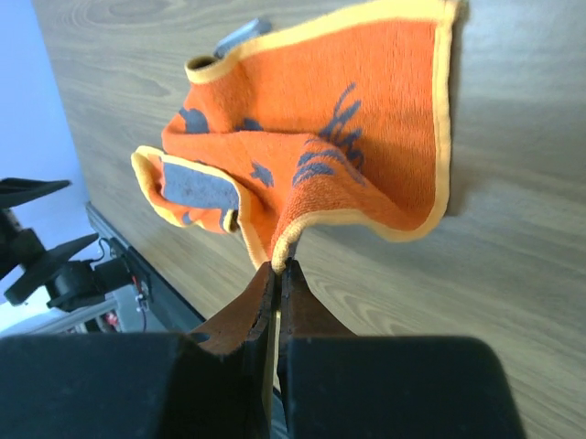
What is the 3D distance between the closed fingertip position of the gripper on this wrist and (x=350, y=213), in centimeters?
3.7

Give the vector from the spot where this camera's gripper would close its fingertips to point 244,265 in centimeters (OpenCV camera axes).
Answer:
(-4.7, 2.6, 23.0)

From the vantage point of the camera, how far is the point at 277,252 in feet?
0.449

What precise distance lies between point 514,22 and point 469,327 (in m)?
0.153

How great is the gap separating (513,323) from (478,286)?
0.94 inches

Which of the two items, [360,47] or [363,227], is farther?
[363,227]

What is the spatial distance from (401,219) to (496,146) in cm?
5.7

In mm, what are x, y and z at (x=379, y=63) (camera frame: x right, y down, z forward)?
(44, -83, 188)

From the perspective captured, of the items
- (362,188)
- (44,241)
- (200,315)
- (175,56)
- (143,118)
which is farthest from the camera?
(44,241)

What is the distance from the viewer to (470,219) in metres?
0.183

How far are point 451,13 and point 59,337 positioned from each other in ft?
0.600

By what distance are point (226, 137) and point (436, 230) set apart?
17.3 cm

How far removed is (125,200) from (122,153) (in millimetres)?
102

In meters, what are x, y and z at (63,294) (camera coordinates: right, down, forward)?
(-0.412, 0.128, 0.638)

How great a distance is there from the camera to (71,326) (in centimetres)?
88.4

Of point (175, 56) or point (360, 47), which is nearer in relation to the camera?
point (360, 47)

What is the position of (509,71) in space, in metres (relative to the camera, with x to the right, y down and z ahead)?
(0.090, -0.063, 0.149)

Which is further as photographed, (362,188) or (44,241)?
(44,241)

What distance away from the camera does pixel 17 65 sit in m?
0.728

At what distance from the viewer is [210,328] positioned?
0.263 feet

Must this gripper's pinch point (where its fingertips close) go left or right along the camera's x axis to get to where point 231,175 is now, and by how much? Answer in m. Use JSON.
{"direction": "left", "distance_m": 0.048}

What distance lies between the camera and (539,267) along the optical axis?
0.166m

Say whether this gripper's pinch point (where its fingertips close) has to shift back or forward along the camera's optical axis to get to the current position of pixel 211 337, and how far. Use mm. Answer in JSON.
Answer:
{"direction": "back", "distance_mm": 77}

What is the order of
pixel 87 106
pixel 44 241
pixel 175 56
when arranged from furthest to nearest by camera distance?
pixel 44 241, pixel 87 106, pixel 175 56

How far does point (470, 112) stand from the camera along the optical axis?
0.166m

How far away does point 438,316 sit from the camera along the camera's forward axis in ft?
0.713

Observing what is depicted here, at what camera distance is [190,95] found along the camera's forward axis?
309mm
